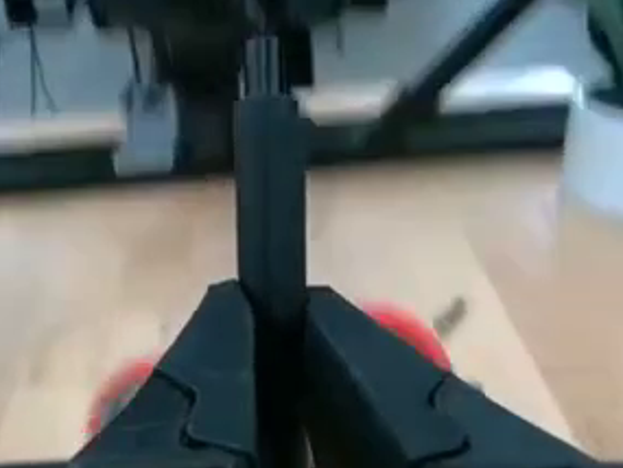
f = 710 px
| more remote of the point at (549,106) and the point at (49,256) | The point at (549,106) |
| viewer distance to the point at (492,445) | 6.4 cm |
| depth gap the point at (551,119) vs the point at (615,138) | 12.6 cm |
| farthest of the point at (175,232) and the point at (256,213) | The point at (175,232) |
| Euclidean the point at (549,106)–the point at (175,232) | 34.6 cm |
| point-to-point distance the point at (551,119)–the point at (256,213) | 56.2 cm |
